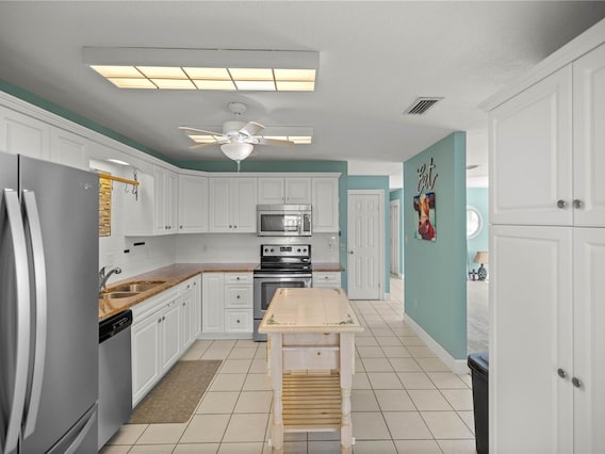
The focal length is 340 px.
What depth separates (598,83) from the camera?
1.15m

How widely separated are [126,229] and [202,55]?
2.45 metres

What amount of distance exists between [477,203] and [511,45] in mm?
8019

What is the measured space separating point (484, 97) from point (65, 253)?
2.86 metres

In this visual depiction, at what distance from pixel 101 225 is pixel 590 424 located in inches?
146

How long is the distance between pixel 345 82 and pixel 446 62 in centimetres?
64

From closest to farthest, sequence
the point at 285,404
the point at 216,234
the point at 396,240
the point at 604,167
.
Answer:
the point at 604,167 → the point at 285,404 → the point at 216,234 → the point at 396,240

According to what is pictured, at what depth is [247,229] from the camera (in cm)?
487

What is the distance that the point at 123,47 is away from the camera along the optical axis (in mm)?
1892

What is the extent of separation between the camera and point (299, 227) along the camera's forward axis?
187 inches

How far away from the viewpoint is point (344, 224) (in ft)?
17.6

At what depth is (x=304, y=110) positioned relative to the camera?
2880 millimetres

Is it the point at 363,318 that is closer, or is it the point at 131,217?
the point at 131,217

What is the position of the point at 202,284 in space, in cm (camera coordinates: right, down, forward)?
(-129, 74, 449)

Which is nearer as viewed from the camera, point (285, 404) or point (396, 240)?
point (285, 404)

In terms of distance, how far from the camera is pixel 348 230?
675 centimetres

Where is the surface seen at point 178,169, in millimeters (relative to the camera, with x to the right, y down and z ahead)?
(-1620, -746, 4546)

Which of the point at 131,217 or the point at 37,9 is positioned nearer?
the point at 37,9

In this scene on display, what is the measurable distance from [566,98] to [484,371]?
162 cm

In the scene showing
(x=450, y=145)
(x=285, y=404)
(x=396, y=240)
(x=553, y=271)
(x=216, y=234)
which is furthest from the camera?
(x=396, y=240)

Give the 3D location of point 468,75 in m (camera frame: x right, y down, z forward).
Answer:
(1.08, -0.99, 2.18)

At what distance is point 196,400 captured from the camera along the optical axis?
2976 millimetres

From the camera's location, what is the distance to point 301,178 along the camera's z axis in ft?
15.9
